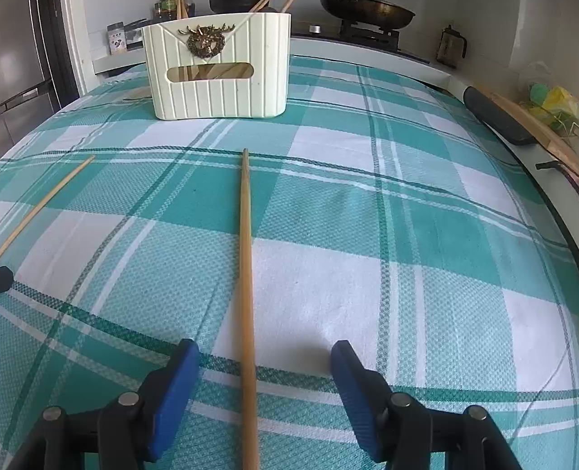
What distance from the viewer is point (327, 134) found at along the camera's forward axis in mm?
276

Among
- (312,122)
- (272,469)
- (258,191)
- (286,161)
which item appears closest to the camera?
(272,469)

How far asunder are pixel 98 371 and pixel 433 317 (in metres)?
0.179

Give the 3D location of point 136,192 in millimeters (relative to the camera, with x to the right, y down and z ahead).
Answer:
(-117, -36, 191)

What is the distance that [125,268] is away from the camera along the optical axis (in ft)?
0.463

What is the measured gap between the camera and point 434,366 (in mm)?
116

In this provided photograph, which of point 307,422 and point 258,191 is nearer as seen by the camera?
point 307,422

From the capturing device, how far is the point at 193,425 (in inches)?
3.53

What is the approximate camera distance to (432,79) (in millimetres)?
569

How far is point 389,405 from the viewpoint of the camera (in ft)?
0.224

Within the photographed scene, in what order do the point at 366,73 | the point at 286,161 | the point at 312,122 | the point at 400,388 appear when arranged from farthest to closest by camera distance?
the point at 366,73 > the point at 312,122 > the point at 286,161 > the point at 400,388

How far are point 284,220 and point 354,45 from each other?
66.9 centimetres

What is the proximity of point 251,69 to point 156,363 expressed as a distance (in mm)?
277

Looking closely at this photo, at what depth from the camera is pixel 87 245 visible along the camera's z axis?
0.496 ft

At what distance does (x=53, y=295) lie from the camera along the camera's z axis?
0.121 m

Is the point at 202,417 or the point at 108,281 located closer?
the point at 202,417

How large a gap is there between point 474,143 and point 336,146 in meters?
0.263

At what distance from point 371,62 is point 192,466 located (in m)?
0.773

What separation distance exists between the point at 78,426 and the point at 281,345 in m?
0.093

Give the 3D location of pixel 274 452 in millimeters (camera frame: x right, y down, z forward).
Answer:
(-4, 86, 86)

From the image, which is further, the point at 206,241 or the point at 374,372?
the point at 206,241

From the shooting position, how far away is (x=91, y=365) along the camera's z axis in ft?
0.324

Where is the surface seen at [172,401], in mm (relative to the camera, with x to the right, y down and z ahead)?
(-36, 52, 70)
